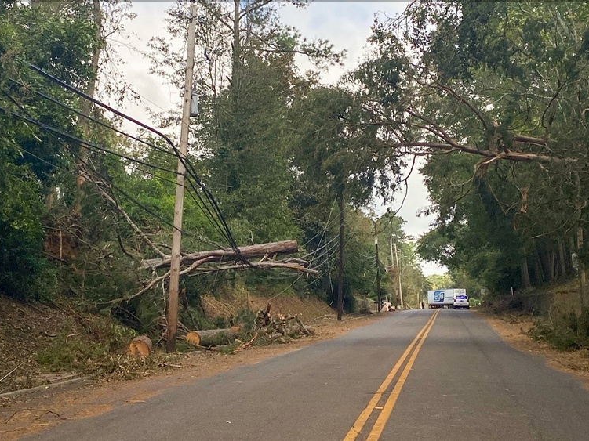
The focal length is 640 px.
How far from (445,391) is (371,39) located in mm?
10695

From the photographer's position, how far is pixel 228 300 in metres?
32.7

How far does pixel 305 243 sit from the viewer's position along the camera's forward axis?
4110 cm

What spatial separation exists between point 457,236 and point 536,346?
2478 centimetres

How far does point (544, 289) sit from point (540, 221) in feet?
77.7

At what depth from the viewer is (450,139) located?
1765 centimetres

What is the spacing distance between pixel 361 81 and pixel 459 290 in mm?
58461

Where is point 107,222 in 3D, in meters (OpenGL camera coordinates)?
(-5.95, -0.07, -20.52)

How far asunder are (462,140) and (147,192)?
15.3 m

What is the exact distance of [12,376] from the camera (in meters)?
11.9

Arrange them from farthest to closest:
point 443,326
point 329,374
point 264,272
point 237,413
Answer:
point 264,272, point 443,326, point 329,374, point 237,413

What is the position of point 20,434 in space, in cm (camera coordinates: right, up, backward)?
(-310, -243, -735)

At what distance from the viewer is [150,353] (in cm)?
1522

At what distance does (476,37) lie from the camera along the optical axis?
16365 millimetres

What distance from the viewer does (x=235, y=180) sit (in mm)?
33860

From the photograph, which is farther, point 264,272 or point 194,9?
point 264,272

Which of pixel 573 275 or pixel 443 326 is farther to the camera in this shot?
pixel 573 275

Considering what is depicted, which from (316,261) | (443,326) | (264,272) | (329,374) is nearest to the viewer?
(329,374)

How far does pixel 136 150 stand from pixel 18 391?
28.7 m

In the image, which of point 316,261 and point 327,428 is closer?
point 327,428

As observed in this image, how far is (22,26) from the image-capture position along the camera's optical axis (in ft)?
52.6

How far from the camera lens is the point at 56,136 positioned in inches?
665

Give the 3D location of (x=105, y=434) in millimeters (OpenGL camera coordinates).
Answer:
(-2089, -2369, -7142)
